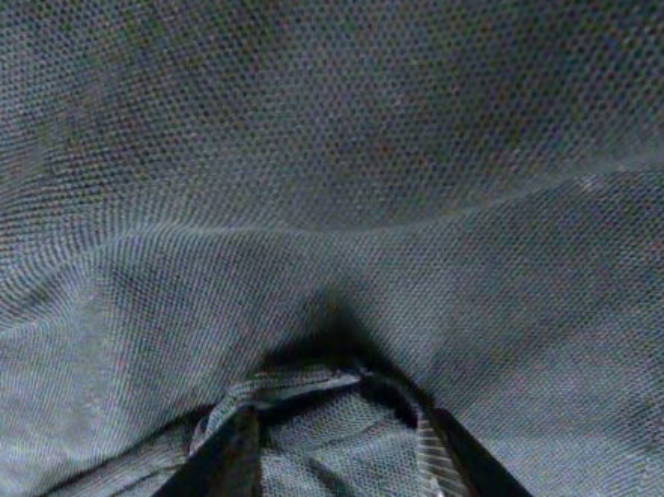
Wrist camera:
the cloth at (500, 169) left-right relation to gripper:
right
